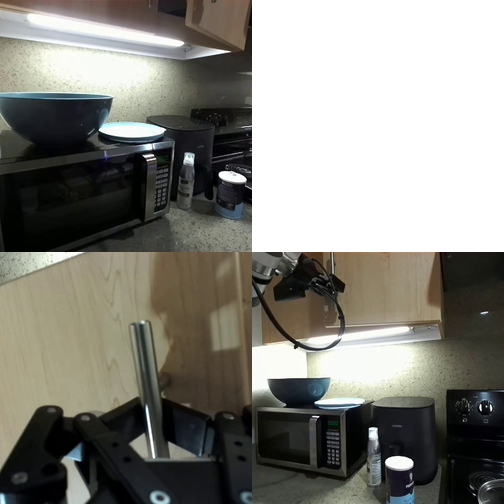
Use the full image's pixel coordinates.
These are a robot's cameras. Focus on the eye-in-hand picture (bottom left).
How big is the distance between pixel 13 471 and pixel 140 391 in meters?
0.081

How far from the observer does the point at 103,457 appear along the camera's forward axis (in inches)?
3.67

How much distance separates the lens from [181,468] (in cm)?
9.6

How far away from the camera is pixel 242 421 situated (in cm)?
13.1

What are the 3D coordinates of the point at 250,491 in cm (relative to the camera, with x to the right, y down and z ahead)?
(3.4, 3.1, 7.6)

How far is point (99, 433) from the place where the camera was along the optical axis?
0.110 metres

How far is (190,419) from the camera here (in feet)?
0.436

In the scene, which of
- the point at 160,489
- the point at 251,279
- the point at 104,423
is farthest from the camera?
the point at 251,279

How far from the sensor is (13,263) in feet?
1.841

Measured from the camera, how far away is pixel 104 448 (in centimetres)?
9.6

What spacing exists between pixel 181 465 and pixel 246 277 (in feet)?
0.665

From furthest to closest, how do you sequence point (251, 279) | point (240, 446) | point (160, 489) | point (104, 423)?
point (251, 279) > point (104, 423) > point (240, 446) > point (160, 489)

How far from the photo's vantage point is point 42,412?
0.400ft

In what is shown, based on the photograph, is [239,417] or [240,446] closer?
[240,446]

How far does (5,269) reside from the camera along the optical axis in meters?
0.568

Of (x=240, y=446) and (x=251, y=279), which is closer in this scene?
(x=240, y=446)

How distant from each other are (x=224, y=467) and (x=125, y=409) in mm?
61

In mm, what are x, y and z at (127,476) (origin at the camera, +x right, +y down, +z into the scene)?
(0, 31, 81)

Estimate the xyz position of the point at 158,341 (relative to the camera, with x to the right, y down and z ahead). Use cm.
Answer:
(2.2, -2.5, 17.9)

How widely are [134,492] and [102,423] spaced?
1.76 inches

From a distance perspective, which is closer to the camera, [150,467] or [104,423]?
[150,467]

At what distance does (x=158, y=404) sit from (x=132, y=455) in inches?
2.32

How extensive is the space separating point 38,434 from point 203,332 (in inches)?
4.69
